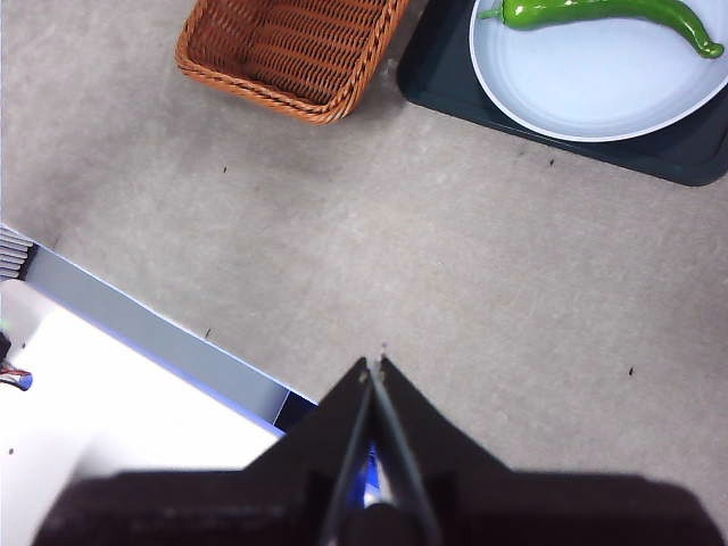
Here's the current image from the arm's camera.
Point (576, 324) has a depth from the camera of 36.7cm.
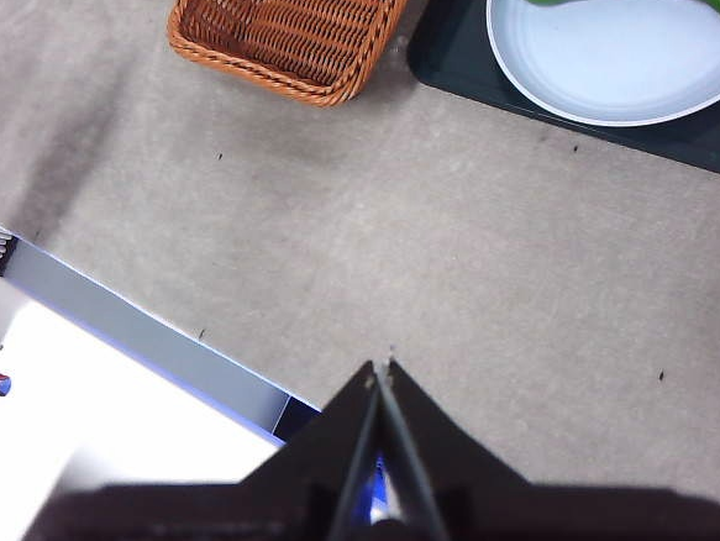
Point (310, 450) has a depth from the camera of 8.8cm.
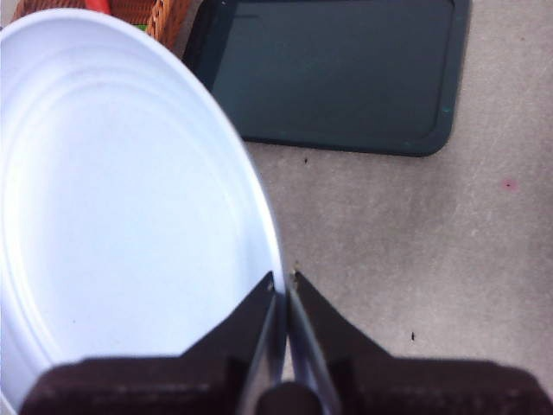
The blue plate at (122, 199) has a depth from the camera of 17.0cm.
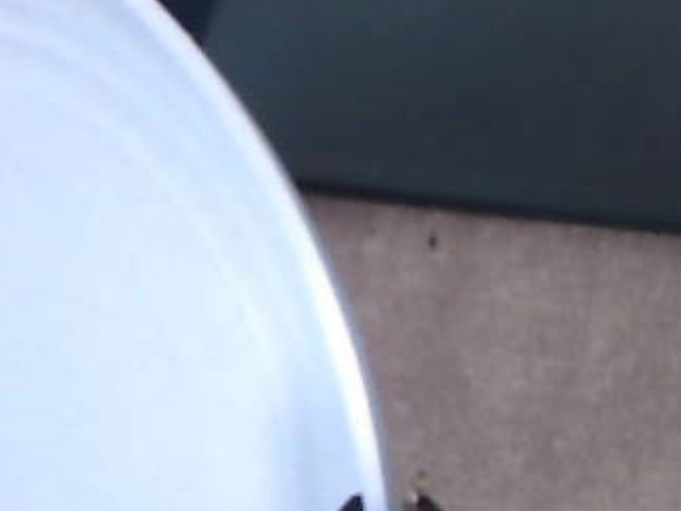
Point (228, 476) has a depth from the camera of 15.5cm.
